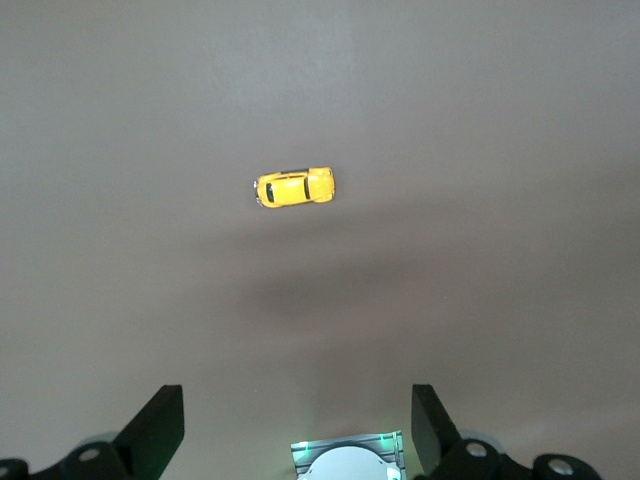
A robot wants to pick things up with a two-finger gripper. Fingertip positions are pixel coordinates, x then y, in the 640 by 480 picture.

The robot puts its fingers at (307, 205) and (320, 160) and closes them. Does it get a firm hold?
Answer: Yes

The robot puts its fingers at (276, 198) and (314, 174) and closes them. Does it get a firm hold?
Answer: No

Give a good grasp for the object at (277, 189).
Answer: [[292, 164], [298, 208]]

